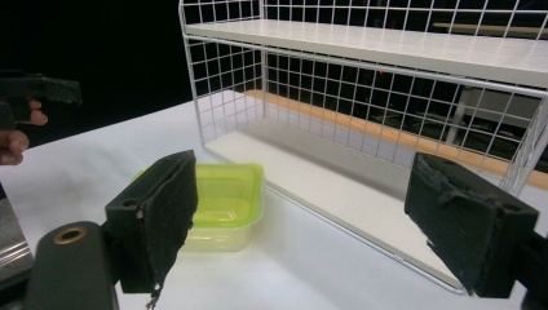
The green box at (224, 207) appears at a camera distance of 35.4 cm.
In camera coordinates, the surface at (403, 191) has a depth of 36.4 cm.
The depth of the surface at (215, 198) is 36.1 cm.
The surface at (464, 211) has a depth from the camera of 6.9 cm.
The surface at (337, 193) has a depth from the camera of 36.3 cm.
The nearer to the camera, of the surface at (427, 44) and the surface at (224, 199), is the surface at (427, 44).
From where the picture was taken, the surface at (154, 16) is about 71.9 cm away.
